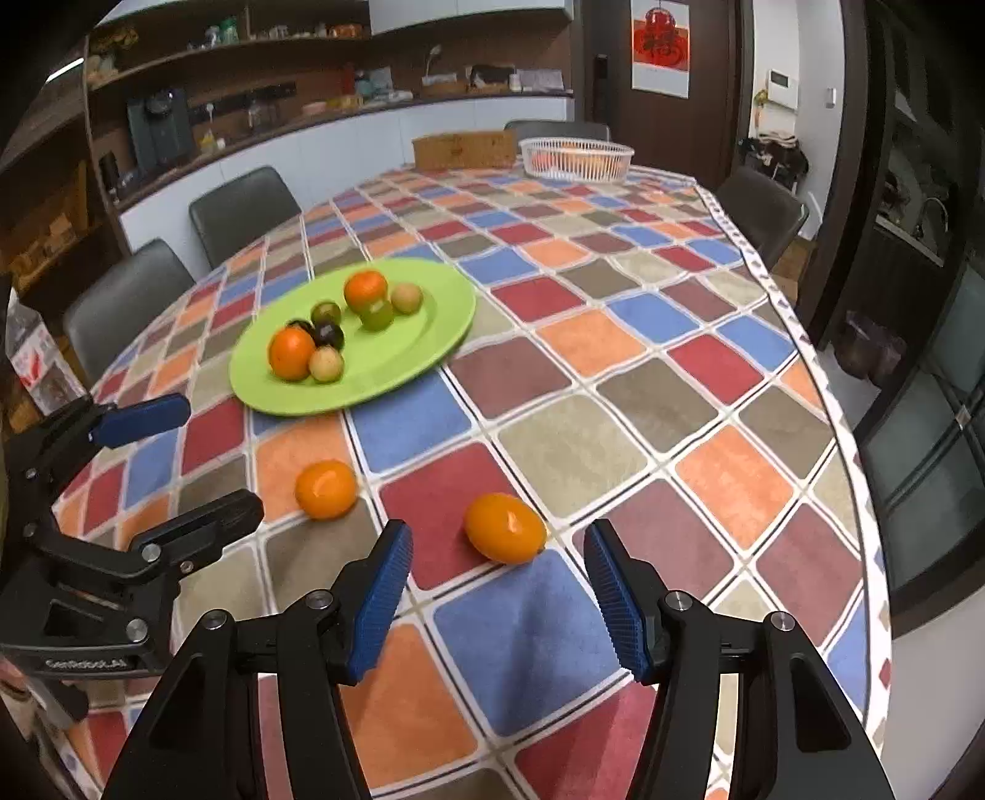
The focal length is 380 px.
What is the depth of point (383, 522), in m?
0.19
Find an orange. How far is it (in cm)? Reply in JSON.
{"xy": [504, 528], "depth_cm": 15.7}
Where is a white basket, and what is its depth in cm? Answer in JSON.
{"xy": [548, 157], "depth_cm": 65.4}
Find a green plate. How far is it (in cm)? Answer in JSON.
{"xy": [385, 359], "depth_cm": 26.9}
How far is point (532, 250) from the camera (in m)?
0.40
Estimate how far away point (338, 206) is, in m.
0.66
